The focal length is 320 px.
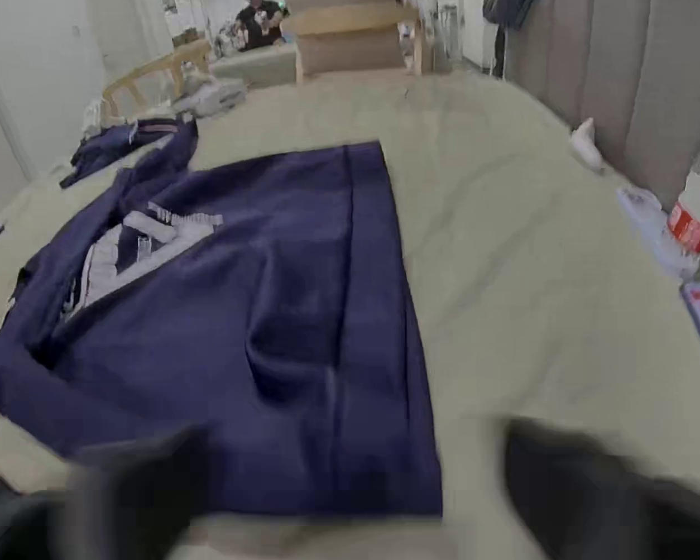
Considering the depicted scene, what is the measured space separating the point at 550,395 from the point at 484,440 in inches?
2.34

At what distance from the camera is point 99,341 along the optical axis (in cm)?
24.5

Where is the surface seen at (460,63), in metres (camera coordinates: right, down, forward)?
(1.449, -2.836, 3.387)

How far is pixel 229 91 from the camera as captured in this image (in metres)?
0.769

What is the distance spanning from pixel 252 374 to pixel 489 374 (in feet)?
0.551

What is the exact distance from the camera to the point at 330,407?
192 millimetres

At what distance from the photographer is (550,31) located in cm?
46.8

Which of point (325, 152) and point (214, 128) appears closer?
point (325, 152)

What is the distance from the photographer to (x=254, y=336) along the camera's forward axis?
0.748 ft

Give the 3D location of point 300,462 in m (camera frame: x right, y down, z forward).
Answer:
(-0.029, 0.107, 0.166)

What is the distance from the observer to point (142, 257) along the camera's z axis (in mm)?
312

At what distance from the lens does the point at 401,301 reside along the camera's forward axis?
0.810 ft

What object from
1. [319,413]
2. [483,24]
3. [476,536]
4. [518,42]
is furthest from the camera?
[483,24]

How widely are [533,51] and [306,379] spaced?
2.911 ft

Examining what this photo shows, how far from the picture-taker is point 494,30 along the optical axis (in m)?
2.426

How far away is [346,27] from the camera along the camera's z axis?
2.836 ft

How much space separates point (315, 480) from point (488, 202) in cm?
32.3

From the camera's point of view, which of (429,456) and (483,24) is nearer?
(429,456)

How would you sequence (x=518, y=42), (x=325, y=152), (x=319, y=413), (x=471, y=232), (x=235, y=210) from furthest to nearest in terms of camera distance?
(x=518, y=42) > (x=325, y=152) > (x=235, y=210) > (x=471, y=232) > (x=319, y=413)

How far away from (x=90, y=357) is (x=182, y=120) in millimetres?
742

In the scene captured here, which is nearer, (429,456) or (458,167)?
(429,456)

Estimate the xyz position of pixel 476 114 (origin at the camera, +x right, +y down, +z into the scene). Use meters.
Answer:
(0.252, -0.330, 0.545)
